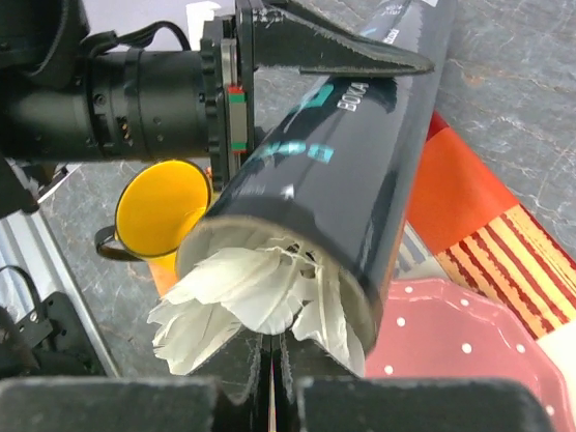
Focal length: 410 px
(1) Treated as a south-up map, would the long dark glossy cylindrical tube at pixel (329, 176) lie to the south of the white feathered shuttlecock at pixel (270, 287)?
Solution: yes
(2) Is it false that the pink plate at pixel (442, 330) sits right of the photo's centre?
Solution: no
